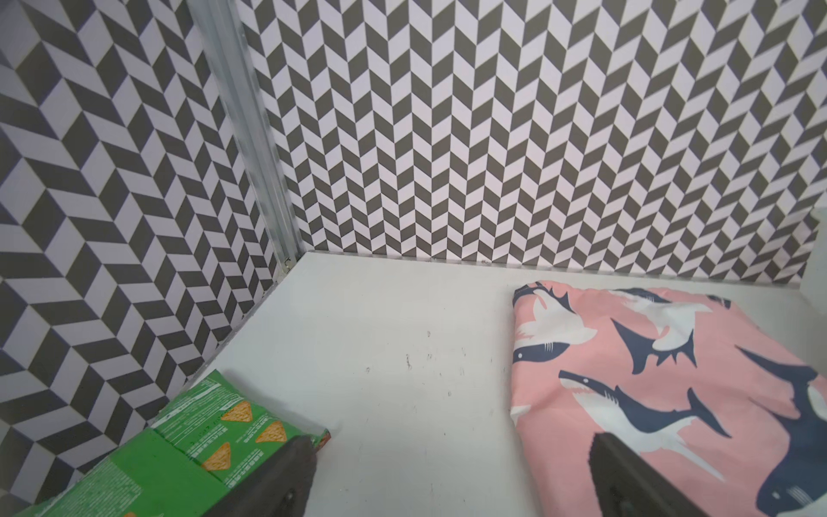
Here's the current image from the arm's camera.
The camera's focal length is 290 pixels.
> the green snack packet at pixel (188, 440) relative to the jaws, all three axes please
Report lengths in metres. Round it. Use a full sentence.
Along the gripper's own axes, the green snack packet at pixel (188, 440) is offset from the fingertips by 0.19 m to the left, 0.12 m down and 0.08 m forward.
